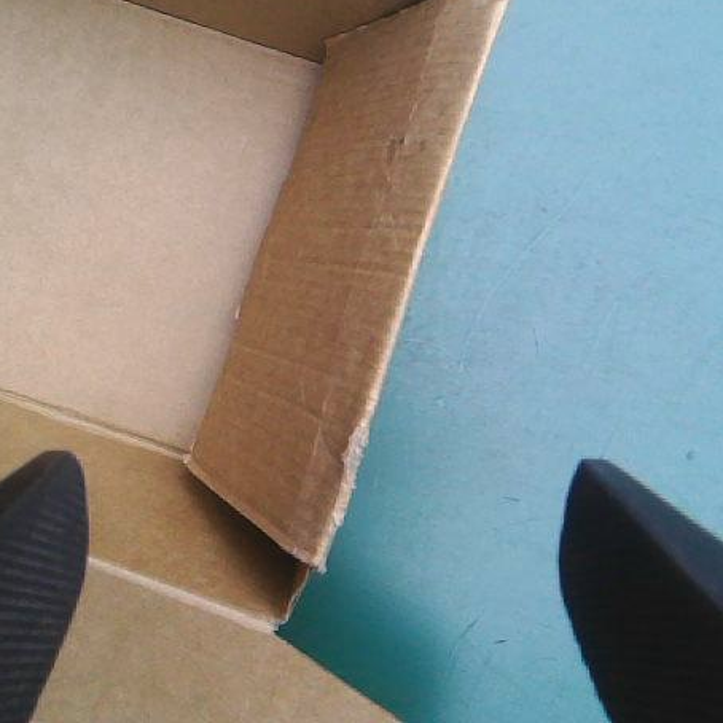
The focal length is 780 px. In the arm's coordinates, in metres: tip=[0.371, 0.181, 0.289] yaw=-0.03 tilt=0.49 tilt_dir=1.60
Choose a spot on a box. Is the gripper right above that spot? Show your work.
Box: pixel (125, 193)
Where the gripper would land: (329, 463)
Error right in the image ≈ -0.089 m
Error up in the image ≈ 0.103 m
Image right, in the arm's axes = (cos(yaw), sin(yaw)) = (cos(-0.03), sin(-0.03)) = (1.000, -0.030)
Image up, in the arm's axes = (-sin(yaw), cos(yaw)) = (0.030, 1.000)
Move = error right × image right + error up × image up = -0.089 × (1.000, -0.030) + 0.103 × (0.030, 1.000) = (-0.086, 0.106) m
Goal = tip + move = (0.371, 0.181) + (-0.086, 0.106) = (0.285, 0.287) m
Length of the move = √((-0.086)² + 0.106²) = 0.136 m
Lined up (within 0.02 m)? 0.136 ≥ 0.02, so no
